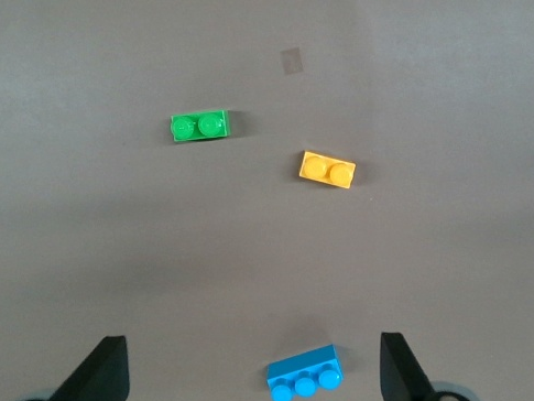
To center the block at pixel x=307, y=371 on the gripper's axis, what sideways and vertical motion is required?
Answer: To line the gripper up with the block at pixel x=307, y=371 in its own frame, it should move 4.1cm to the right and 21.0cm down.
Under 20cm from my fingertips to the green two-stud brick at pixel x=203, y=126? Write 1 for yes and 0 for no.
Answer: 0
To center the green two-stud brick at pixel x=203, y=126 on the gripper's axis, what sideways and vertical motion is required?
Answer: Move the gripper 8.1cm to the left and 9.6cm up.
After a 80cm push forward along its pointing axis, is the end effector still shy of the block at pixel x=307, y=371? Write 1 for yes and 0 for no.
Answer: 0
